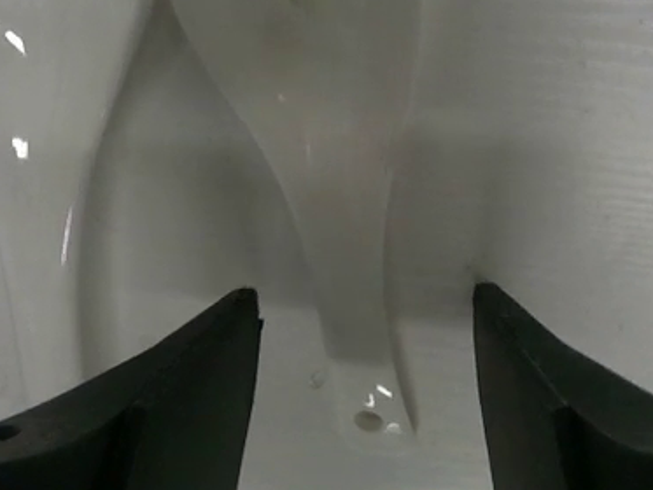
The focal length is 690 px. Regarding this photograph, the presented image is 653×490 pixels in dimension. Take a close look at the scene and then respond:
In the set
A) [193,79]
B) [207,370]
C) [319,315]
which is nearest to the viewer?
[207,370]

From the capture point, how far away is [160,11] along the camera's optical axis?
0.437 feet

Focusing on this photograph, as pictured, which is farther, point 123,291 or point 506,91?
point 123,291

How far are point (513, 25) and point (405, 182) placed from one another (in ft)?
0.123

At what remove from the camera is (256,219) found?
0.151m

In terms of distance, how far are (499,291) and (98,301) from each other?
3.77 inches

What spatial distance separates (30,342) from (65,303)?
0.018 m

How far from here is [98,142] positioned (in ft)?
0.492

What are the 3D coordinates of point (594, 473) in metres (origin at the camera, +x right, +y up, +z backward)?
(0.022, -0.019, -0.057)

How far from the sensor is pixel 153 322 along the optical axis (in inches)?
6.73

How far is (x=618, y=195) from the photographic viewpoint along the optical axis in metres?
0.130

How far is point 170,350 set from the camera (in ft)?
0.354

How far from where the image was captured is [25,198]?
0.529ft

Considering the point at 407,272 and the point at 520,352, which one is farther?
the point at 407,272

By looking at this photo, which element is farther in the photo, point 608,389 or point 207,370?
point 207,370

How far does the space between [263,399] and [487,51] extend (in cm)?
10.1

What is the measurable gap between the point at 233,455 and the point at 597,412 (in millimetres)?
67

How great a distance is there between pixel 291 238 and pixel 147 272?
3.6 centimetres

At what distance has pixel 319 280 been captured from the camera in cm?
15.5

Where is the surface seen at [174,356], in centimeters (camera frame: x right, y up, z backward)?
(-2.2, -1.6, -10.5)

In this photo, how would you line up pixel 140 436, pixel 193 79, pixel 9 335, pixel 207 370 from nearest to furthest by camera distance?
pixel 140 436 < pixel 207 370 < pixel 193 79 < pixel 9 335

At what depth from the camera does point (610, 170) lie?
12.8cm

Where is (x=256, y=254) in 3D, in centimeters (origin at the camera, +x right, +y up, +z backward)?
(-1.5, -0.2, -15.5)
